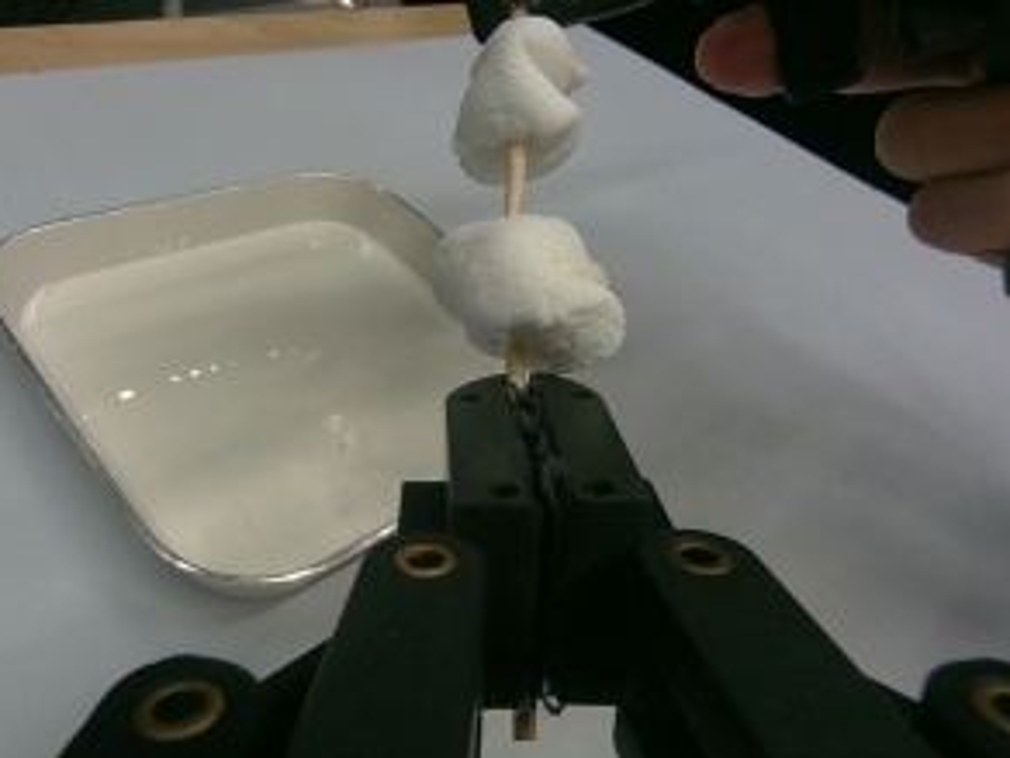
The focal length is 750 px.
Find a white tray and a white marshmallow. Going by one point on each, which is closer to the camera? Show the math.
White tray: pixel (240, 340), depth ≈ 24.3 cm
White marshmallow: pixel (520, 112), depth ≈ 14.4 cm
Depths: 14.4 < 24.3
Closer: white marshmallow
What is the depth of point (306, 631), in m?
0.181
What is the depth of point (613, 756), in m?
0.176
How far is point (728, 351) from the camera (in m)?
0.304
